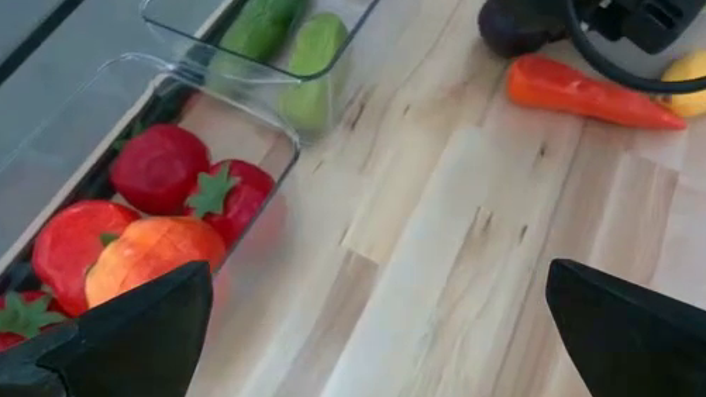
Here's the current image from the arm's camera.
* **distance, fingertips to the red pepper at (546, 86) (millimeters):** 322
